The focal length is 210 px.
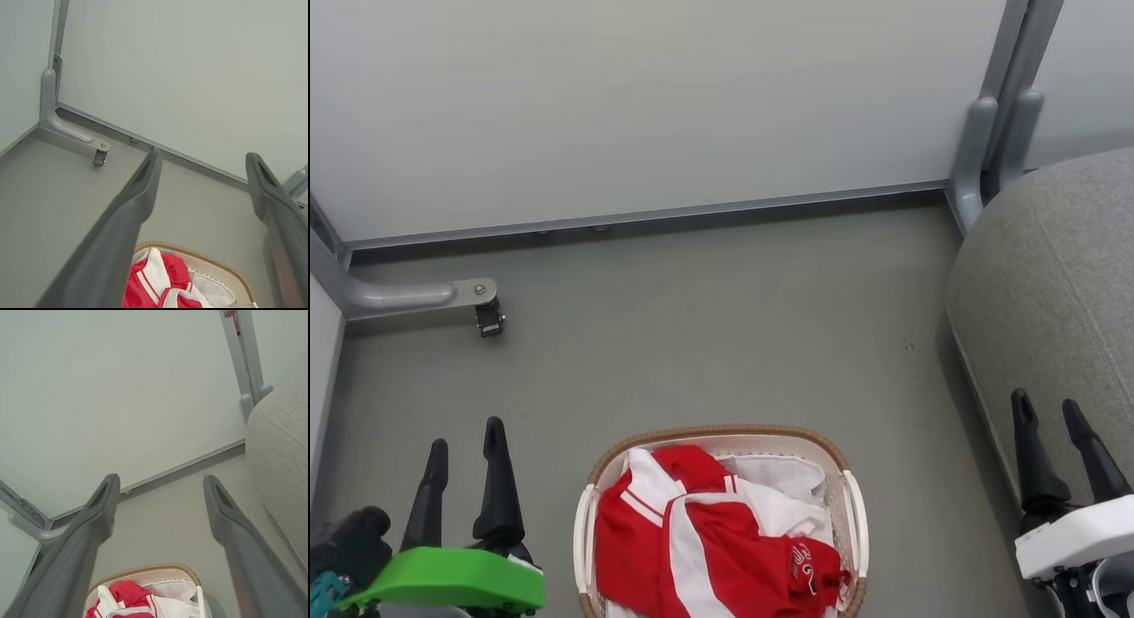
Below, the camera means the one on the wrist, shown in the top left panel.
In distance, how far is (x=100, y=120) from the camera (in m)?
0.802

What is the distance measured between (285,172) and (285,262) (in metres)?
0.891

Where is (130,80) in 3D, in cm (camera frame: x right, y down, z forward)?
(-7.4, -23.6, 68.4)

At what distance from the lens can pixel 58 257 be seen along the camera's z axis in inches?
20.54

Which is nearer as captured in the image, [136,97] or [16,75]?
[16,75]

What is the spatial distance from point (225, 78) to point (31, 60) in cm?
50.5

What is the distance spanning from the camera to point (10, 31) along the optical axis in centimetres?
41.7

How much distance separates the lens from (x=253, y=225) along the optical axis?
77.2 cm

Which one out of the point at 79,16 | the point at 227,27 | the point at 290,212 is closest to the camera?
the point at 290,212

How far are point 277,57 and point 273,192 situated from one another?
647 millimetres

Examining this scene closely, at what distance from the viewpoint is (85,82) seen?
2.363 ft

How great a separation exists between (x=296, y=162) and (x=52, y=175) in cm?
86.2

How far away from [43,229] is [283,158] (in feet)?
2.664

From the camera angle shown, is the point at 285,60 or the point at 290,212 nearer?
the point at 290,212

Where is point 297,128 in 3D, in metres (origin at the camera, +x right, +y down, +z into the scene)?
(0.511, -0.091, 0.662)

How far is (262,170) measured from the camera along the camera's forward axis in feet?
0.269

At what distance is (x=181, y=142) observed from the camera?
792 mm

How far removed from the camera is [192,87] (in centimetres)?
65.4

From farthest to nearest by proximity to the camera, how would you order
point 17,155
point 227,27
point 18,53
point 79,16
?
point 17,155 → point 79,16 → point 227,27 → point 18,53

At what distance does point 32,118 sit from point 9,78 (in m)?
0.170

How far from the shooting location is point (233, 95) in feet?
2.107

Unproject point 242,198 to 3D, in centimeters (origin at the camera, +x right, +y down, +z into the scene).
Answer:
(38.6, 19.6, 86.8)
